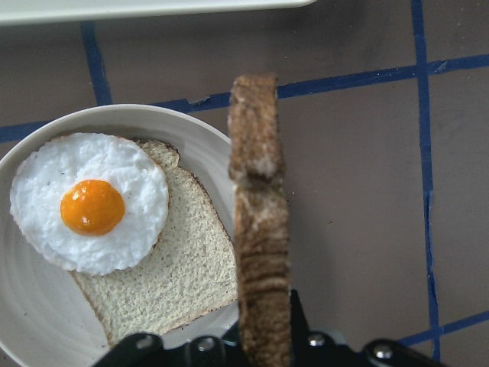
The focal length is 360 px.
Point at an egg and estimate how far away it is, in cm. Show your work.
Location: (92, 203)
Edges: (11, 190), (166, 215)
Size in the image = sqrt((166 - 11)**2 + (215 - 190)**2) = 157 px
Actual size ~ 9.2 cm
Depth = focal length * actual size / size in the image = 360 * 9.2 / 157 = 21.1 cm
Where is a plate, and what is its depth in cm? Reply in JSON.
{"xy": [31, 320], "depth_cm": 23.4}
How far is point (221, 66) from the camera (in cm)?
24.9
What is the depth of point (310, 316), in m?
0.296
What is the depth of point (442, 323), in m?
0.329
